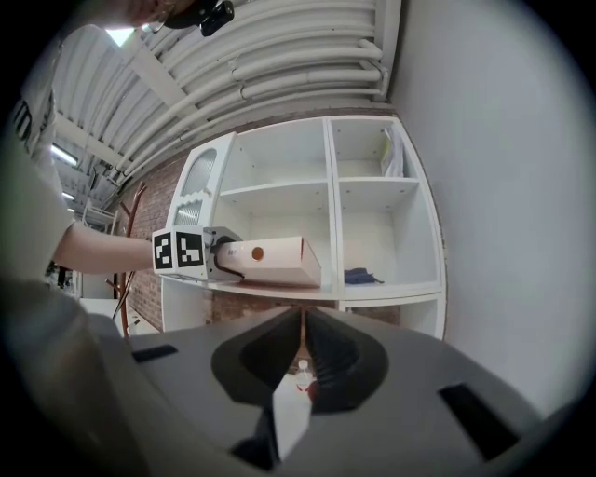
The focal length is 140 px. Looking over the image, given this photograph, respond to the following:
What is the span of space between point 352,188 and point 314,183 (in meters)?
0.121

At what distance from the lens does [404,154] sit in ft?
1.233

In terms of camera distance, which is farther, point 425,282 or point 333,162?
point 333,162

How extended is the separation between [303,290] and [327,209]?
0.346 metres

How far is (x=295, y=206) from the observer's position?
1.797 feet

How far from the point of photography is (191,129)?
39.60 inches

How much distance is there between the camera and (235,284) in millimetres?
383

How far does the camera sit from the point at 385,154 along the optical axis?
49.9 cm

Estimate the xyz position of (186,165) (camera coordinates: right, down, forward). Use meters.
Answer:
(-0.570, -0.362, 0.545)

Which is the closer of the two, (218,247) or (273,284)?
(218,247)

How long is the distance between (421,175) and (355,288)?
1.311 feet

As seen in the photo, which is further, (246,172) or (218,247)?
(246,172)

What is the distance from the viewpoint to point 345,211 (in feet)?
1.896

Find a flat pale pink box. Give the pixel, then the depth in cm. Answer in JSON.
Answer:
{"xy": [275, 254], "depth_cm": 26.6}

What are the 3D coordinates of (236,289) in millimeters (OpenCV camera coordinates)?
(-181, 146, 363)

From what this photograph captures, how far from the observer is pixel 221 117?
0.918 m

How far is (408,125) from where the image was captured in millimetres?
704

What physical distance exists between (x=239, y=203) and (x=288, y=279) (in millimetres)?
372
